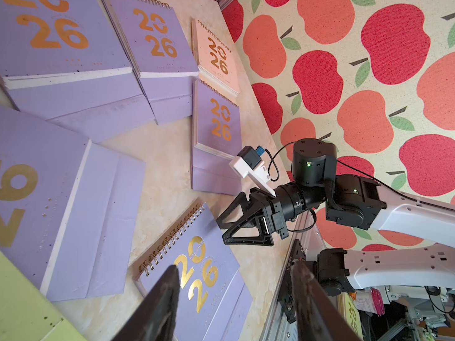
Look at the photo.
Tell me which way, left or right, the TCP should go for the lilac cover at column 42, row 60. The answer is left.
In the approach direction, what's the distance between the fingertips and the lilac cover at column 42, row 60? 7.2in along the approach axis.
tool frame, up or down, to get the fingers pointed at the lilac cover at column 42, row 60 Move the gripper up.
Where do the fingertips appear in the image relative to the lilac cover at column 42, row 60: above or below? The fingertips appear below the lilac cover at column 42, row 60 in the image.
